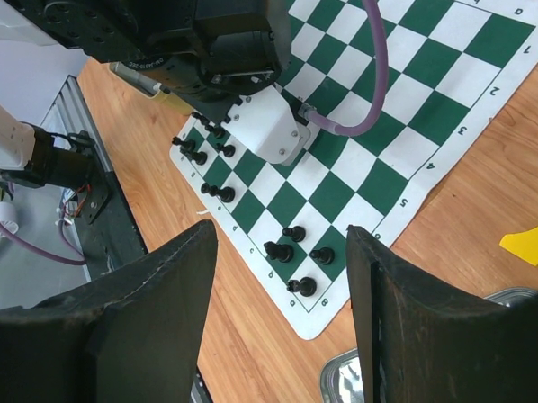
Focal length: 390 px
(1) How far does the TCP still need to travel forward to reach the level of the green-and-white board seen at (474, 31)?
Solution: 21.7 cm
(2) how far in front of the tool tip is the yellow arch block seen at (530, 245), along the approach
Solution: 4.2 cm
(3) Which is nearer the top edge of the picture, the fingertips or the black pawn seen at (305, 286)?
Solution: the fingertips
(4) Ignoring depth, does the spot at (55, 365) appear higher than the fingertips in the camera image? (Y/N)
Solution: N
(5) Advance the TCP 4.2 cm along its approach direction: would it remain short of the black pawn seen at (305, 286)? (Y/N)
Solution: Y
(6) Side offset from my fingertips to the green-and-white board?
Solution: 15.3 cm to the right
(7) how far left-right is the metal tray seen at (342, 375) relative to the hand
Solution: 4.4 cm to the right
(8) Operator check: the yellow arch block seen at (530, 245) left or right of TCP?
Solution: right
